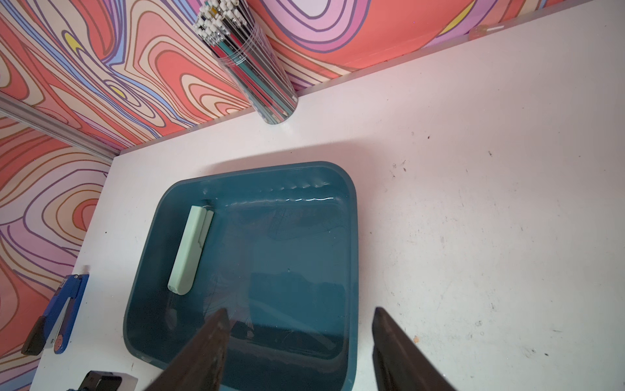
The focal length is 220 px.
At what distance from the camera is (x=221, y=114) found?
545 mm

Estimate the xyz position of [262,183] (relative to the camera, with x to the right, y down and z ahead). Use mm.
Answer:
(-67, -18, 358)

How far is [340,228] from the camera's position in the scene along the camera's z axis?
1.038ft

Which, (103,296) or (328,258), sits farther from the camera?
(103,296)

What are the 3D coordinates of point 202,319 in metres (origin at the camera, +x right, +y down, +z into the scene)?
(-0.161, 0.186, 0.351)

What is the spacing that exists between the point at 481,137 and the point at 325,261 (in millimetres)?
257

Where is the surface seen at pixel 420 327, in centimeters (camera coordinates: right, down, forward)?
(13.0, 13.6, 24.2)

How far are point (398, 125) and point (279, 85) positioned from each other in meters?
0.210

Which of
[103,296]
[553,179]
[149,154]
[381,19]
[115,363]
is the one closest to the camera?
[553,179]

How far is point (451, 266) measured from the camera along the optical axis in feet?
0.821

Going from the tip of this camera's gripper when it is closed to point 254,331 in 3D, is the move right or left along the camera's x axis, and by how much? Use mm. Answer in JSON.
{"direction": "left", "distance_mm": 71}

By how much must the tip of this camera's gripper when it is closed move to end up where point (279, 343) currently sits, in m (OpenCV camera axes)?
(-0.032, 0.135, 0.199)

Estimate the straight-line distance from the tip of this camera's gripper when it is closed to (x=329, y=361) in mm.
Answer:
220

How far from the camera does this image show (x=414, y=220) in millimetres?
282

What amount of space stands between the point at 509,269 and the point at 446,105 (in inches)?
8.45

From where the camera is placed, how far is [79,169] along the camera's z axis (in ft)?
2.138

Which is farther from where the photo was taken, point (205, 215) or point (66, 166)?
point (66, 166)

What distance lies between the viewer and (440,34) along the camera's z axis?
14.17 inches

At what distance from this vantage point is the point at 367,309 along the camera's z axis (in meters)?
0.269

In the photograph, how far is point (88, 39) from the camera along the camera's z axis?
413 millimetres

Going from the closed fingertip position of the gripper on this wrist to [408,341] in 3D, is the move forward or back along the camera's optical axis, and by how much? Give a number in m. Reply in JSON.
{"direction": "back", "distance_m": 0.022}

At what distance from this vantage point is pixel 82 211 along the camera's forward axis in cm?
64.8

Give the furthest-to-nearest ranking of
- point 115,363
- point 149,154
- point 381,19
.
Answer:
1. point 149,154
2. point 115,363
3. point 381,19

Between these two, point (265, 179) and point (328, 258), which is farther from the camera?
point (265, 179)

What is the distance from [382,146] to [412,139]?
0.041 m

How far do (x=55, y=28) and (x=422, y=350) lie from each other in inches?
29.52

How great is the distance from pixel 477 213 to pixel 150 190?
648 mm
